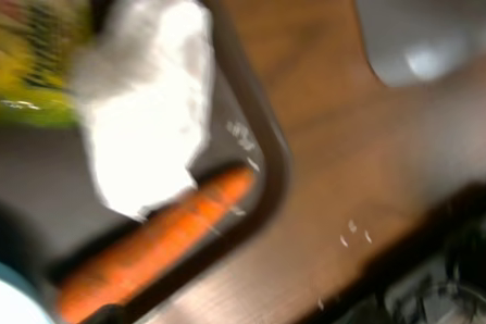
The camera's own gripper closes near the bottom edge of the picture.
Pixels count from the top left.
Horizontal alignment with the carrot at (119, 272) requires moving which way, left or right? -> Relative to the end effector, the carrot falls on the left.
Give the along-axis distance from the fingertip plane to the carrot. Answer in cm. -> Ignoring sideways offset, the carrot is ahead of the fingertips along the approach axis by 9.3 cm.
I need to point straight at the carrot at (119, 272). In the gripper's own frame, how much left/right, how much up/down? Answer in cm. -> Aligning the claw with the carrot at (119, 272) in the gripper's own frame takes 6.8 cm left and 5.7 cm down.
